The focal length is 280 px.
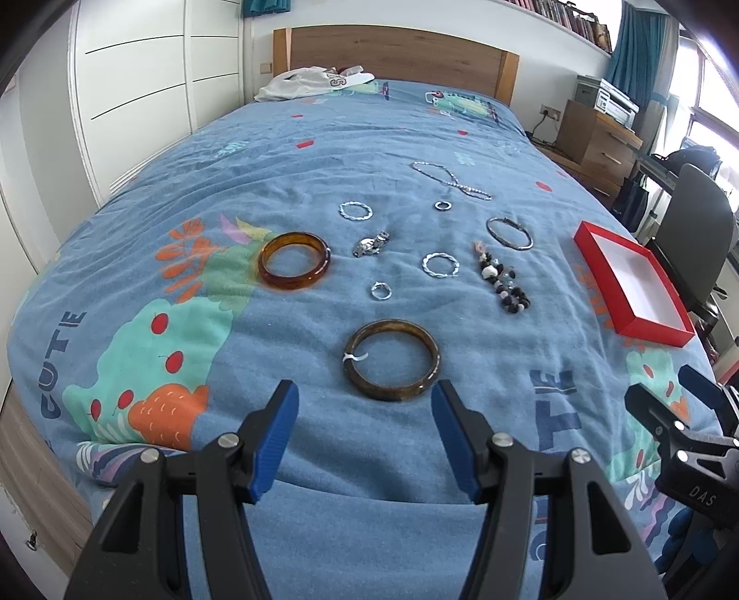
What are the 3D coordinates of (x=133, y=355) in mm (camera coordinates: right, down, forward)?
(-219, 42, 199)

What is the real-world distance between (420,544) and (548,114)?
90.15 inches

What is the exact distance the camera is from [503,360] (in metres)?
0.220

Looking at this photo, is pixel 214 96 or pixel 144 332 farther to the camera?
pixel 214 96

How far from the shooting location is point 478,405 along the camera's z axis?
7.66 inches

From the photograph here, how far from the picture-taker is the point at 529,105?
1.304m

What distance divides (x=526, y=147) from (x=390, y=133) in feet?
2.021

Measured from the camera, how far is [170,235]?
0.305 metres

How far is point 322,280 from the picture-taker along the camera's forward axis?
27.2 centimetres

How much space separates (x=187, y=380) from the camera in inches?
7.59

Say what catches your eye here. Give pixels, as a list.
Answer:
- silver bangle (509, 233)
- beaded bracelet (502, 283)
- chain necklace (451, 179)
- amber bangle (294, 260)
- empty red box (633, 283)
- dark brown bangle (391, 359)

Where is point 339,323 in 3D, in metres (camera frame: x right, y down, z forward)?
(-0.022, 0.010, 0.239)

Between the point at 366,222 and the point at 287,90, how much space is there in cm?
130.4

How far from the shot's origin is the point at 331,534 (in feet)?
0.431

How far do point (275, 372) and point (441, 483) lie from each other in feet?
0.474

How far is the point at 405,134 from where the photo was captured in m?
0.616

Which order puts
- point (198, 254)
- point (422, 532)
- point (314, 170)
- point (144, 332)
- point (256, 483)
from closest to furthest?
point (256, 483) < point (422, 532) < point (144, 332) < point (198, 254) < point (314, 170)

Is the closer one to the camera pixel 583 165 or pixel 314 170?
pixel 314 170
